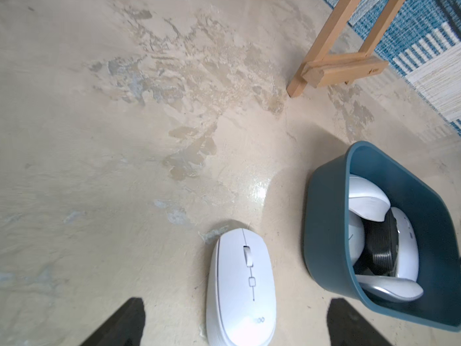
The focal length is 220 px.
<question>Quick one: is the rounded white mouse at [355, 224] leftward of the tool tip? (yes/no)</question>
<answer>no</answer>
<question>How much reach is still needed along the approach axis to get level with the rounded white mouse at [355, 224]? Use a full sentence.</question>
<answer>The gripper's remaining advance to be level with the rounded white mouse at [355, 224] is 15.3 cm.</answer>
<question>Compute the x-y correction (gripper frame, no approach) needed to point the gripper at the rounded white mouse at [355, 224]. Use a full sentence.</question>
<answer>To line the gripper up with the rounded white mouse at [355, 224] in its own frame, it should move 14.1 cm right and 7.5 cm down.</answer>
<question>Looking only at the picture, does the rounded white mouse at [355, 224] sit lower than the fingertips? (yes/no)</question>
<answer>No.</answer>
